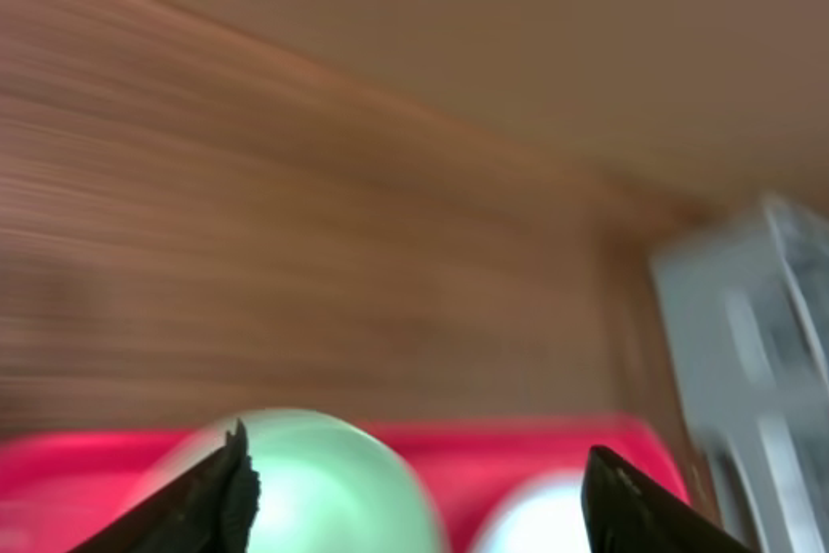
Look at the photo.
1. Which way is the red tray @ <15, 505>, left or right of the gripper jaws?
Left.
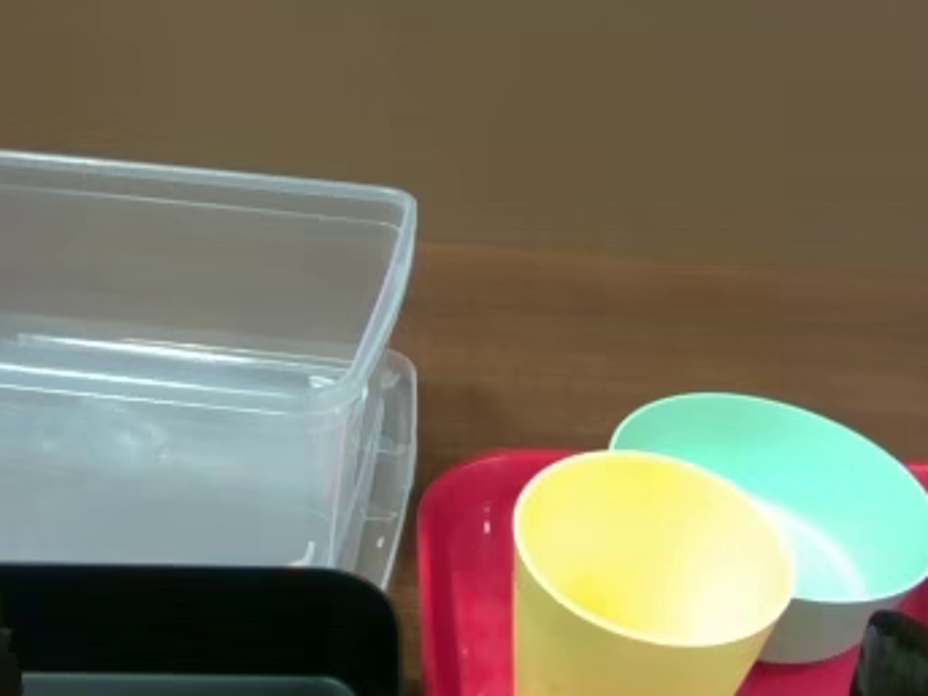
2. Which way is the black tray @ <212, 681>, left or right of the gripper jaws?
Left.
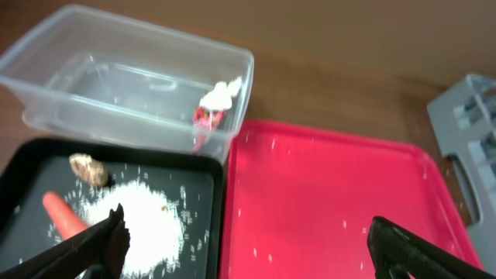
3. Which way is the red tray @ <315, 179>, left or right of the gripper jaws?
Right.
